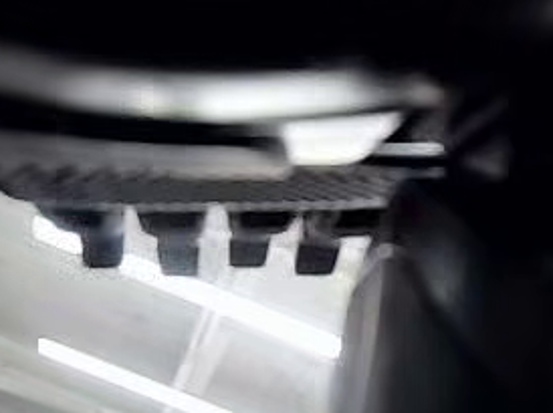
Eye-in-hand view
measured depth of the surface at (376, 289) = 4.6 cm
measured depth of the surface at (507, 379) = 3.7 cm
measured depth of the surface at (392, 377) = 4.2 cm
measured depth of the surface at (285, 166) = 6.9 cm
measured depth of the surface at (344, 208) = 8.9 cm
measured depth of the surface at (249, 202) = 8.1 cm
